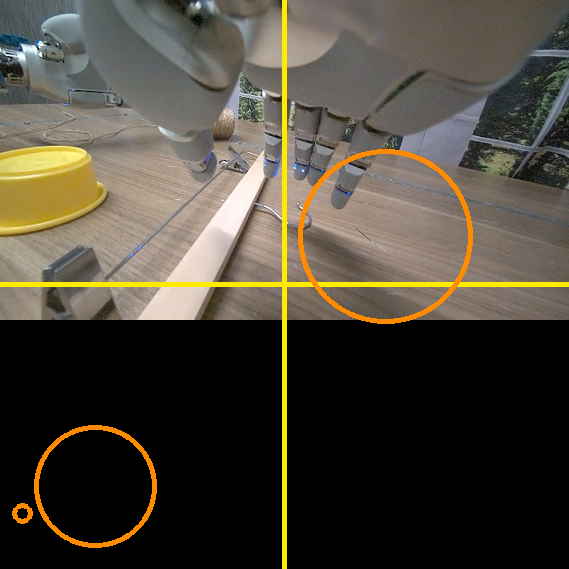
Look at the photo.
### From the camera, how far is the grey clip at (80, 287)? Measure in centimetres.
10.2 centimeters.

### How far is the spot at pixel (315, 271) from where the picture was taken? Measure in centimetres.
17.0 centimeters.

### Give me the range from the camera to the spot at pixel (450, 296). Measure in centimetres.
16.5 centimeters.

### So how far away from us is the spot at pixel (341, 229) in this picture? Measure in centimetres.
22.6 centimeters.

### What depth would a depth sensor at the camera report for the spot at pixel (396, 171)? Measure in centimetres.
44.9 centimeters.

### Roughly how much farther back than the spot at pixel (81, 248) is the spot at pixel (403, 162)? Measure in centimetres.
41.3 centimeters.

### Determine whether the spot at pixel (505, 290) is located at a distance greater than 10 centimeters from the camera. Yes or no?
Yes.

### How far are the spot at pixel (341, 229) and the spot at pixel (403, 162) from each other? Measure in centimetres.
39.2 centimeters.

